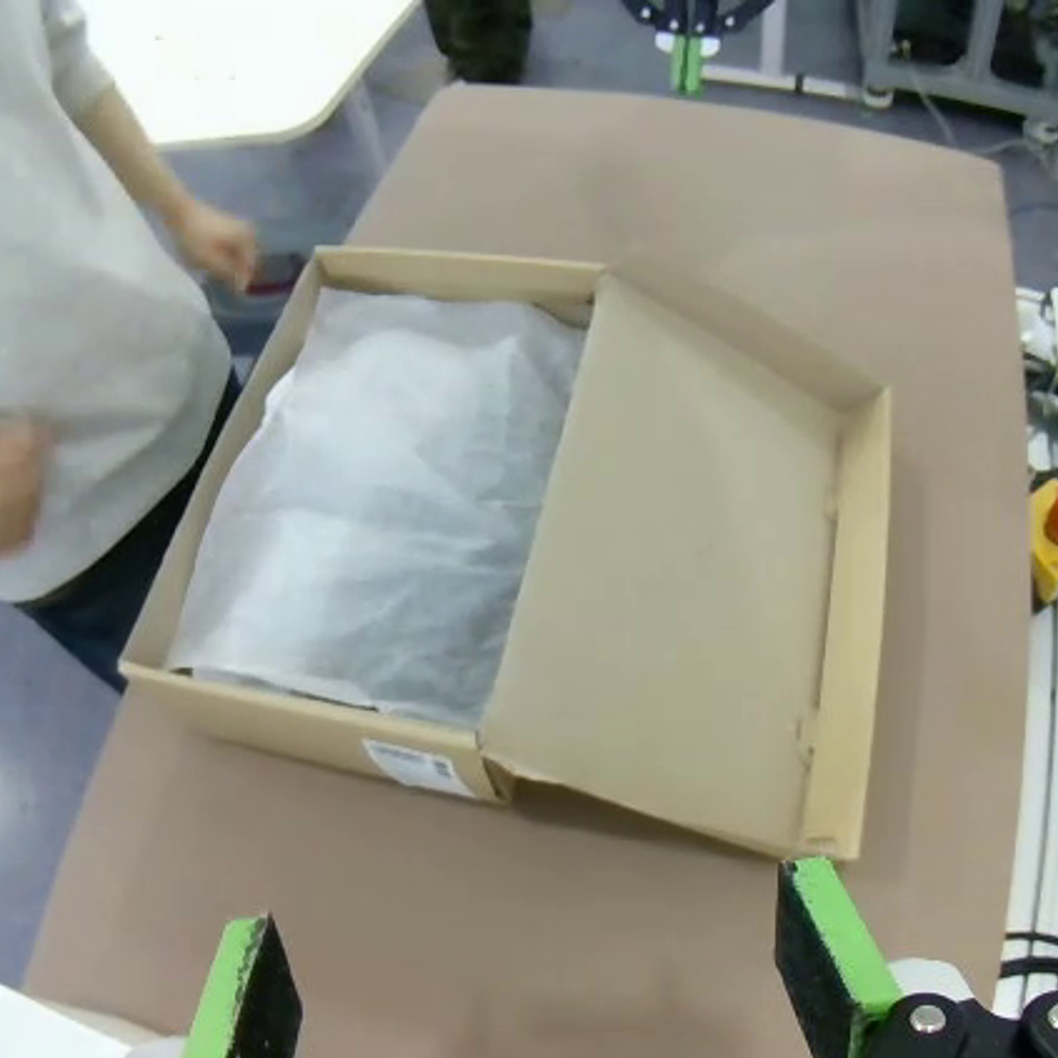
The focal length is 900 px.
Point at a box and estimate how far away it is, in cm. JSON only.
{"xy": [691, 664], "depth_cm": 51.4}
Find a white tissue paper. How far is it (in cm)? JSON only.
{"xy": [373, 523], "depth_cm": 53.4}
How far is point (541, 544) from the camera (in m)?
0.491
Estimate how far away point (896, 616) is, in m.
0.578
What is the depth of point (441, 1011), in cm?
50.7
